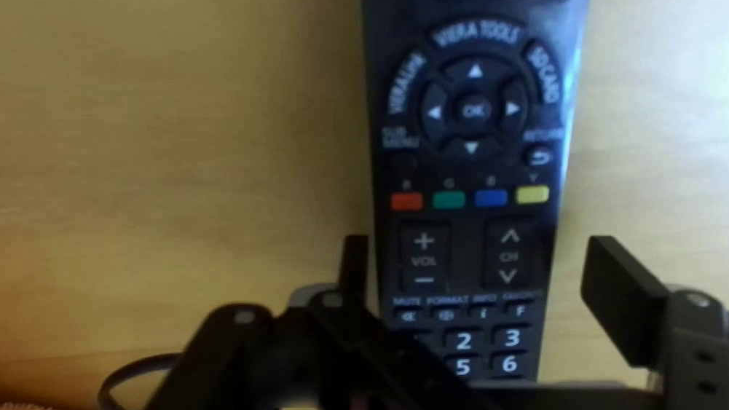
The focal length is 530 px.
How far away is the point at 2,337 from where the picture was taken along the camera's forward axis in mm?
189

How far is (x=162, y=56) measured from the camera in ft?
0.47

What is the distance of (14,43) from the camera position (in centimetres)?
14.1

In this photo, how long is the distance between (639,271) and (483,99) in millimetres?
60

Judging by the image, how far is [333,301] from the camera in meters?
0.12

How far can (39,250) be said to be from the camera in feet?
0.56

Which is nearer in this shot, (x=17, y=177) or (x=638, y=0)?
(x=638, y=0)

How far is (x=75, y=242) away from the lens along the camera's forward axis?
0.560 feet

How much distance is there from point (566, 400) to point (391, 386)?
1.22 inches

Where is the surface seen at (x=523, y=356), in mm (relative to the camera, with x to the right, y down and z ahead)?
(48, 46, 161)

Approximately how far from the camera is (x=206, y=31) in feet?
0.46

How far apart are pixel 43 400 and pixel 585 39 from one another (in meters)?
0.23

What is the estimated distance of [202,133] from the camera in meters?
0.15

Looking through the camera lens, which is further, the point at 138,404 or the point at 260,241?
the point at 138,404

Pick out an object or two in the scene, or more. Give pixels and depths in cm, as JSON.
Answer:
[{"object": "volume keys", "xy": [423, 259], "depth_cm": 14.4}, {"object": "remote control", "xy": [470, 163], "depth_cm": 13.1}]

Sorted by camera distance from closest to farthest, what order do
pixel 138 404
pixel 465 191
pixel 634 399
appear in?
pixel 634 399 < pixel 465 191 < pixel 138 404

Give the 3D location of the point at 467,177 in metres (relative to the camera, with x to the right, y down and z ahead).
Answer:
(0.026, -0.007, 0.133)

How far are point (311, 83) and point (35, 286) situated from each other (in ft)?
0.38
